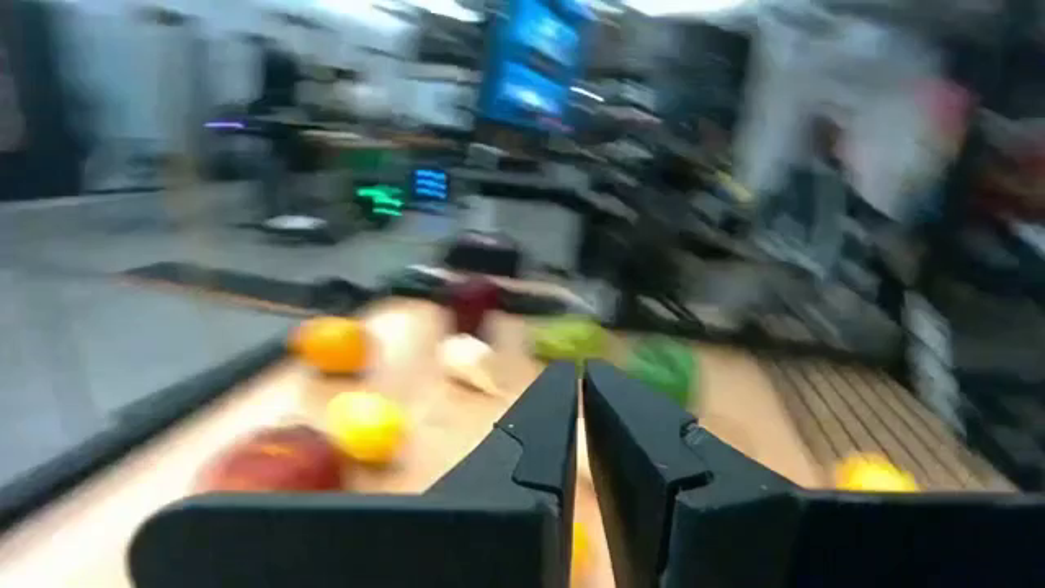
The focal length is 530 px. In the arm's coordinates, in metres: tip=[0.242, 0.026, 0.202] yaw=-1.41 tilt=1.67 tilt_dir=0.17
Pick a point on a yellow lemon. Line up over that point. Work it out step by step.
Yellow lemon: pixel (364, 415)
Where the gripper would land: below the picture
Offset right in the picture ≈ -0.122 m
Offset up in the picture ≈ 0.276 m
Picture right, in the arm's axes = (cos(yaw), sin(yaw)) = (cos(-1.41), sin(-1.41)) = (0.160, -0.987)
Picture up, in the arm's axes = (-sin(yaw), cos(yaw)) = (0.987, 0.160)
Move = offset right × picture right + offset up × picture up = -0.122 × (0.160, -0.987) + 0.276 × (0.987, 0.160) = (0.253, 0.165) m
Goal = tip + move = (0.242, 0.026) + (0.253, 0.165) = (0.495, 0.191) m
Distance to move = √(0.253² + 0.165²) = 0.302 m
Lined up to begin with (within 0.02 m)? 0.302 ≥ 0.02, so no
